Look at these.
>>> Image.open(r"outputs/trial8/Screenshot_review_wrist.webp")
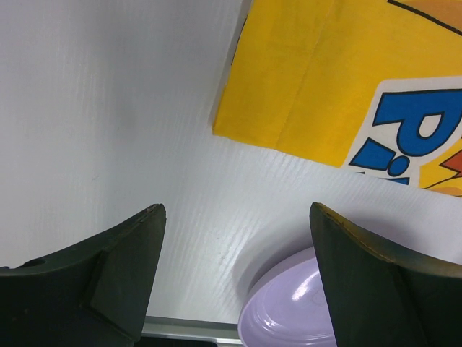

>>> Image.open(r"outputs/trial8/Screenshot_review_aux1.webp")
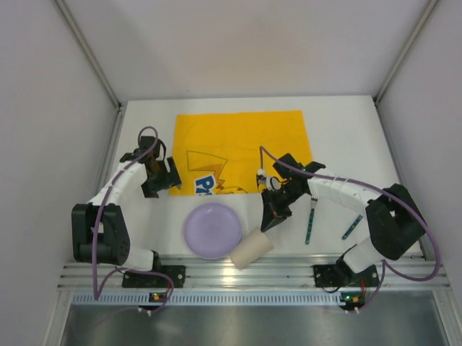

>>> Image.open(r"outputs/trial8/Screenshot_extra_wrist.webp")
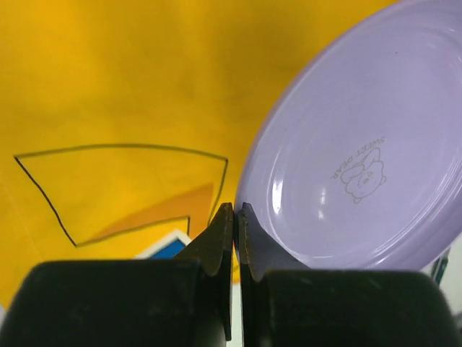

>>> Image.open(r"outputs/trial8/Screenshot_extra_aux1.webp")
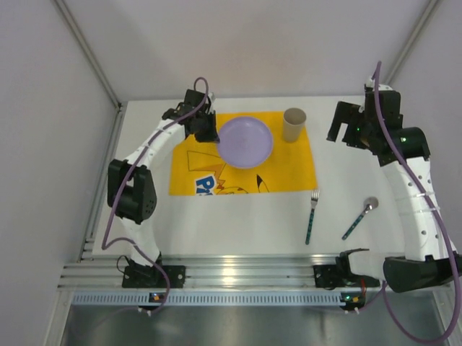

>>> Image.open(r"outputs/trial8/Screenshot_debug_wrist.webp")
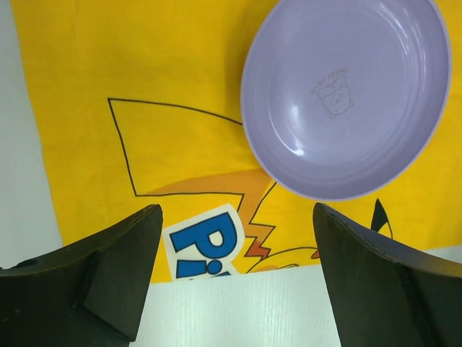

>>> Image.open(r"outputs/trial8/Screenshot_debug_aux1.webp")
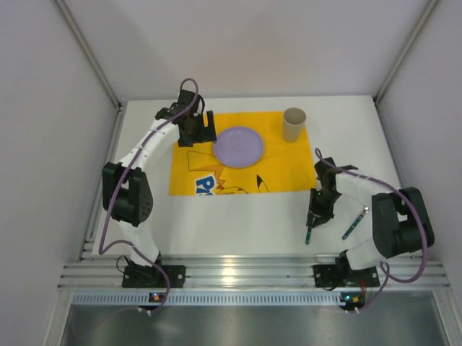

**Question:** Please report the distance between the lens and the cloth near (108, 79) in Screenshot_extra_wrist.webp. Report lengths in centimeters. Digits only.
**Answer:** 22.1

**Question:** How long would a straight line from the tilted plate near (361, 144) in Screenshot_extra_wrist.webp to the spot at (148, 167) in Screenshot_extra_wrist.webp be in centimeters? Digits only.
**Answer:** 17.2

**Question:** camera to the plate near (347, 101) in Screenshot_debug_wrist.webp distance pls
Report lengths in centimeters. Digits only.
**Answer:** 26.9

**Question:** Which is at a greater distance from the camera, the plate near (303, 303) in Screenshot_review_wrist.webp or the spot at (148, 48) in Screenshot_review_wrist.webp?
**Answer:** plate near (303, 303) in Screenshot_review_wrist.webp

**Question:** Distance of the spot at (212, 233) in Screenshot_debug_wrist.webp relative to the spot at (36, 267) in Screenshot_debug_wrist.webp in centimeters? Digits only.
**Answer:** 22.8

